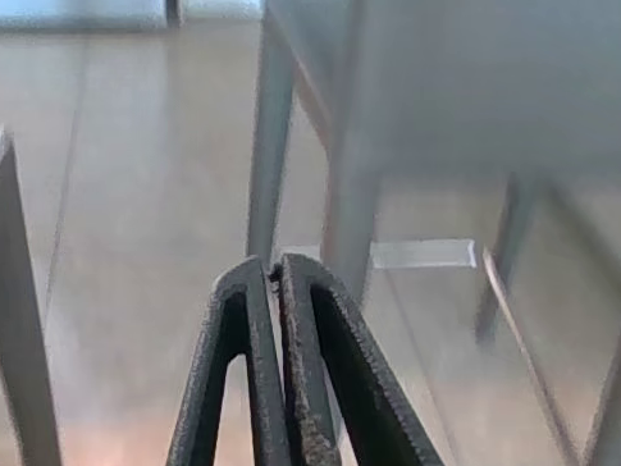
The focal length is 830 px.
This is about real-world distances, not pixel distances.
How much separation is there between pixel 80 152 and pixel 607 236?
1.09 meters

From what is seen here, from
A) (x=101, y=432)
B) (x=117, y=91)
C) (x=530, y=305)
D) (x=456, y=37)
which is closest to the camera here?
(x=456, y=37)

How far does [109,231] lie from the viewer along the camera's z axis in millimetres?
1569

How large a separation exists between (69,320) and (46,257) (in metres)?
0.20

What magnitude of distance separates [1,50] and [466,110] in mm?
1884

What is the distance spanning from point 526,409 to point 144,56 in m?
1.49

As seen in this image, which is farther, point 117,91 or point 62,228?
point 117,91

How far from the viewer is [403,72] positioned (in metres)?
0.66

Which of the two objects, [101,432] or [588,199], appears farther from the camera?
[588,199]

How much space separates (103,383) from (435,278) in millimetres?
635

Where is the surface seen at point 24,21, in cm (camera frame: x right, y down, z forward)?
(-84.2, -62.1, 239.8)

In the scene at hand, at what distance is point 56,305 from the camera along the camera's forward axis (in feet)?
4.49

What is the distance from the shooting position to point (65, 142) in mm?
1848

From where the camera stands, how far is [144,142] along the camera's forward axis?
1882 mm

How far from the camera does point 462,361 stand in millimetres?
1345

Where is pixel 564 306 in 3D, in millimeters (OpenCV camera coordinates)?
(439, 134, 1498)

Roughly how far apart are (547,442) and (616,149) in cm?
62.2

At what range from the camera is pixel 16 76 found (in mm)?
2113

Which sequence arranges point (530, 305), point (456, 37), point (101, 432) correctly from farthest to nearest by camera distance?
point (530, 305) > point (101, 432) > point (456, 37)

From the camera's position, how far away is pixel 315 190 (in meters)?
1.77

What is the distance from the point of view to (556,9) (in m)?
0.65

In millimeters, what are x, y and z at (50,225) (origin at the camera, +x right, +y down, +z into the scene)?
(-505, -13, 1558)

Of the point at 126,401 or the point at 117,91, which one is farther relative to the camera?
the point at 117,91
